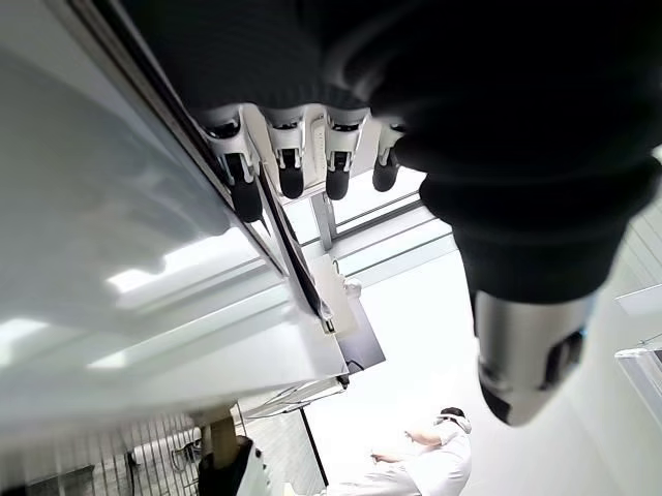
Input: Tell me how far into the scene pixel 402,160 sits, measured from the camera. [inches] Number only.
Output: 2.6
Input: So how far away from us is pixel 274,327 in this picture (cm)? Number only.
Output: 30.0
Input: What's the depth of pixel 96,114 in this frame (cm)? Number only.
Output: 9.1
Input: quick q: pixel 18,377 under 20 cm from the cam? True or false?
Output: True
